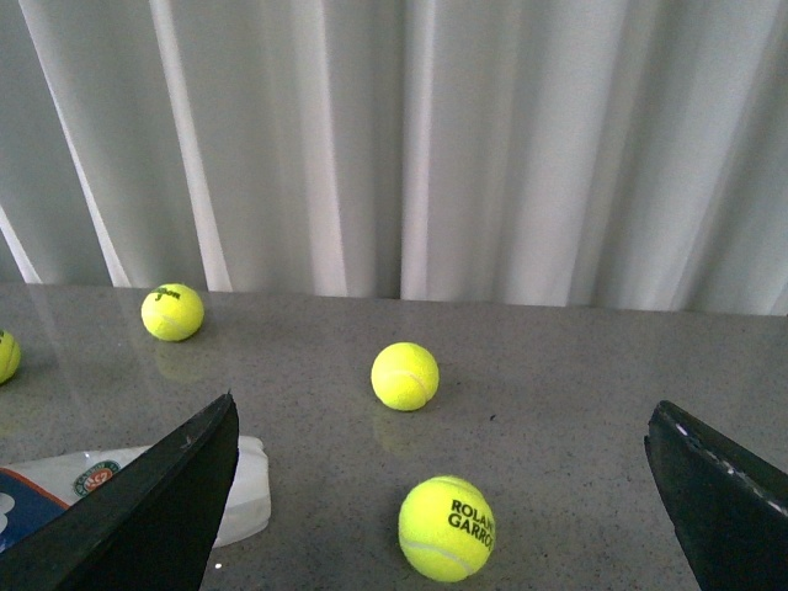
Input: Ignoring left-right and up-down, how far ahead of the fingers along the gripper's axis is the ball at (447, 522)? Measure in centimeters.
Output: around 12.5 centimetres
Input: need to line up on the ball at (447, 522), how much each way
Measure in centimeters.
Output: 2.6 centimetres to the right, then 21.1 centimetres down
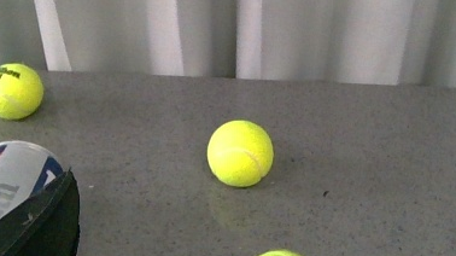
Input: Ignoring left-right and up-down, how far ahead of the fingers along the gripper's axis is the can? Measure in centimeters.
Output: around 24.0 centimetres
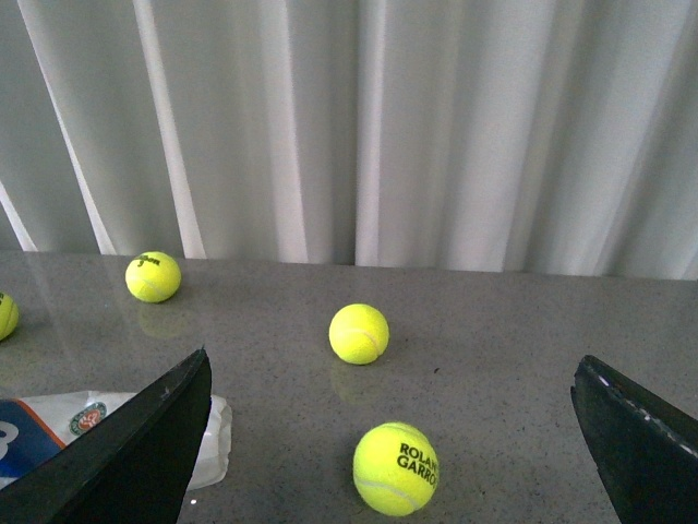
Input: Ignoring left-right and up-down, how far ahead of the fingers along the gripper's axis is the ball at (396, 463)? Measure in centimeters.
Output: around 12.5 centimetres
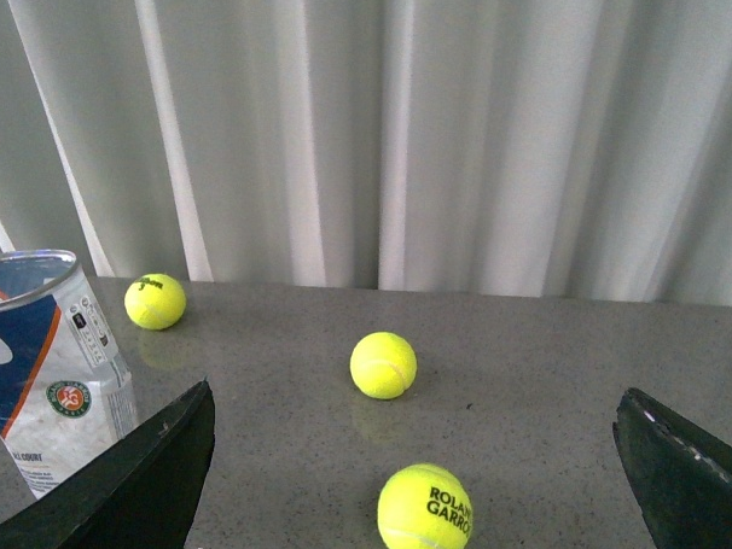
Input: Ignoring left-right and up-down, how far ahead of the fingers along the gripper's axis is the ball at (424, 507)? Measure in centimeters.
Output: around 12.5 centimetres
